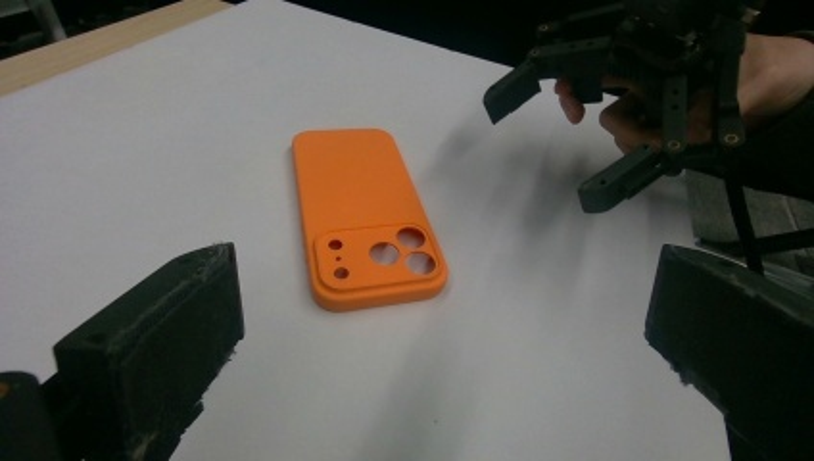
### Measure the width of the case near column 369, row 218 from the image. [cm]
~7 cm

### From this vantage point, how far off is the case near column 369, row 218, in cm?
~25 cm

